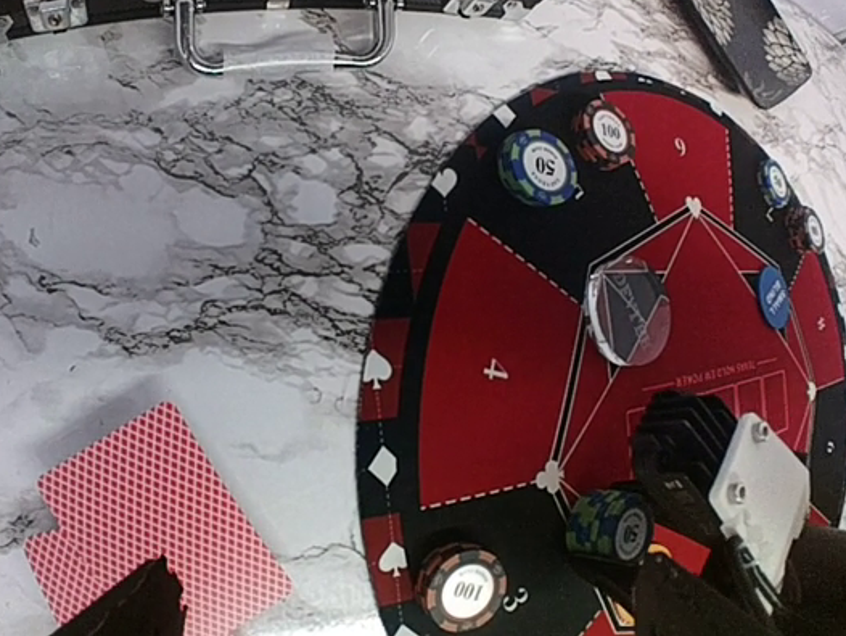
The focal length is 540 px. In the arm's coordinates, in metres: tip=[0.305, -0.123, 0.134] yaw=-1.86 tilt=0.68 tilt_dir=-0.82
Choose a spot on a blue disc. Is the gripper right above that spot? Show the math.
Blue disc: at (774, 297)
Where the gripper would land: (286, 486)
Offset right in the picture: about 0.354 m
Offset up in the picture: about 0.096 m
Picture right, in the arm's axes = (cos(yaw), sin(yaw)) = (cos(-1.86), sin(-1.86)) = (-0.285, -0.958)
Picture up, in the arm's axes = (-sin(yaw), cos(yaw)) = (0.958, -0.285)
Move = offset right * picture right + offset up * picture up = 0.354 * (-0.285, -0.958) + 0.096 * (0.958, -0.285) = (-0.009, -0.366) m
New position = tip + move = (0.305, -0.123) + (-0.009, -0.366) = (0.296, -0.489) m
Distance to move = sqrt((-0.009)^2 + (-0.366)^2) = 0.366 m
Lined up (within 0.02 m)? 0.366 >= 0.02, so no
